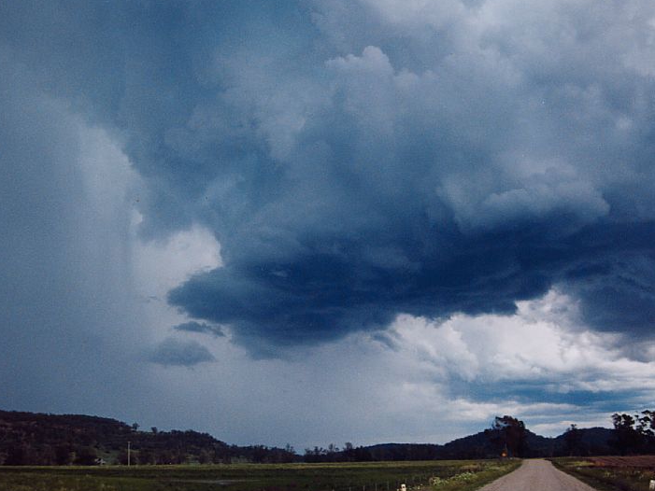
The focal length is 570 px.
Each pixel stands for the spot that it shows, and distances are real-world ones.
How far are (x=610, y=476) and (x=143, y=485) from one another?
50.9 m

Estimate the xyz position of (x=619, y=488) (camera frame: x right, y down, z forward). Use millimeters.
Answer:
(22032, 18389, 42492)

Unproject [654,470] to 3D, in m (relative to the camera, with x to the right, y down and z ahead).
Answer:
(33.09, 22.82, 56.83)

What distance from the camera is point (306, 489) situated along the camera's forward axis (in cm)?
6156

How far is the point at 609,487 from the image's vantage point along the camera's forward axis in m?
44.1

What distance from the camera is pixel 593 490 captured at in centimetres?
4081

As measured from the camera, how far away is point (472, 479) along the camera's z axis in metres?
54.7

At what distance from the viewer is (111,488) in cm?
6133

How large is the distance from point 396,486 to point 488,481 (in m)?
12.4

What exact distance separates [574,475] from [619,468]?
419 inches

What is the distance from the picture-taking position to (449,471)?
252 feet

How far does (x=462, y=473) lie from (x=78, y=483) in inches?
1713

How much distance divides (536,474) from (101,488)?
4858 centimetres

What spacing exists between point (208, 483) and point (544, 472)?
43968mm

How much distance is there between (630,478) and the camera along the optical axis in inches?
1901

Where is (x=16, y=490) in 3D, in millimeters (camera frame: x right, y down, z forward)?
(-28087, 22172, 52010)

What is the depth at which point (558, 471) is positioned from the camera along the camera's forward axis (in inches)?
3046

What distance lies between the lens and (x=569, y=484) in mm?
46708
